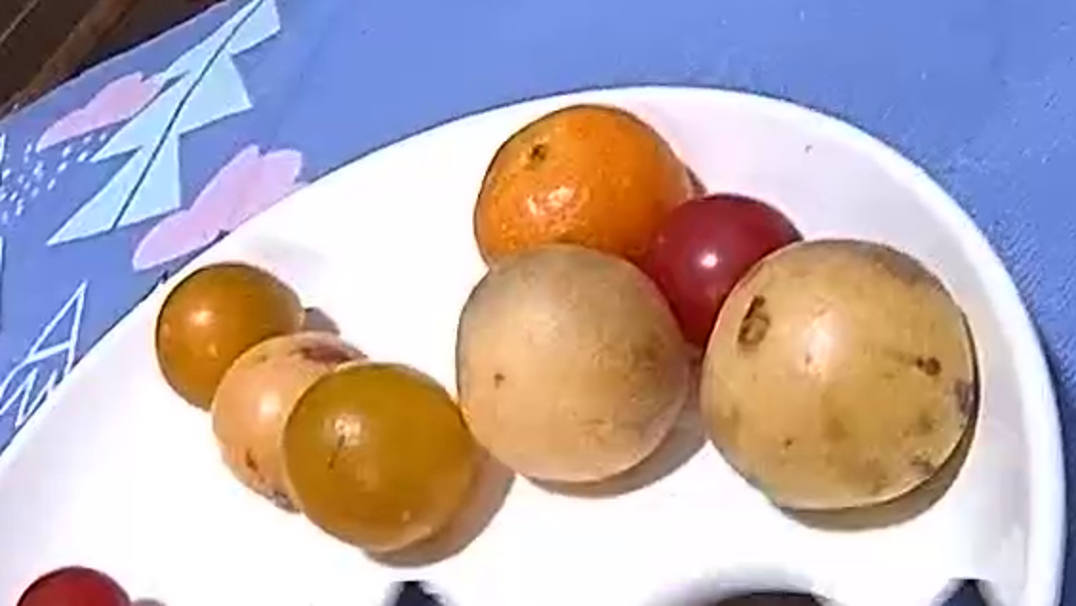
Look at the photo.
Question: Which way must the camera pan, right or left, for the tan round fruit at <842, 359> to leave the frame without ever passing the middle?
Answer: left

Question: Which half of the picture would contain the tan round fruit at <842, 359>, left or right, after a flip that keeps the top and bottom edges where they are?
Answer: left

